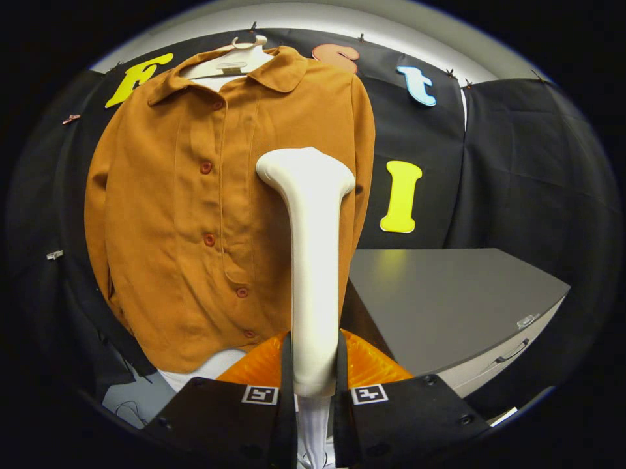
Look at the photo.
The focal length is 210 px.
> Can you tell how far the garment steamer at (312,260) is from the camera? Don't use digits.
One hundred thirty millimetres.
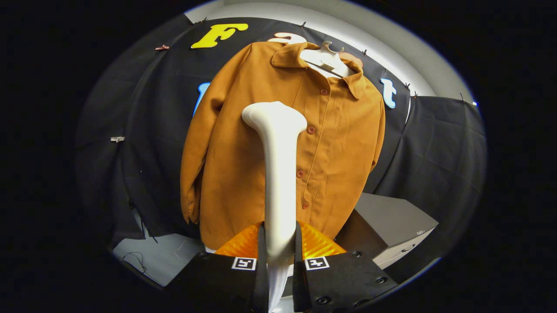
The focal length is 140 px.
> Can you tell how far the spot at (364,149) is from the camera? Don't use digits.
Two hundred eighty-six millimetres.
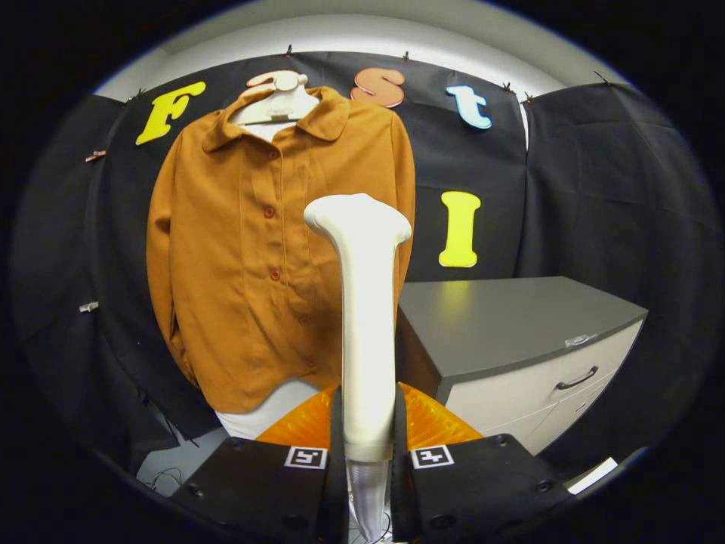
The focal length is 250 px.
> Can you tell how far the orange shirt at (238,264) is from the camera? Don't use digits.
Three hundred twenty-two millimetres.
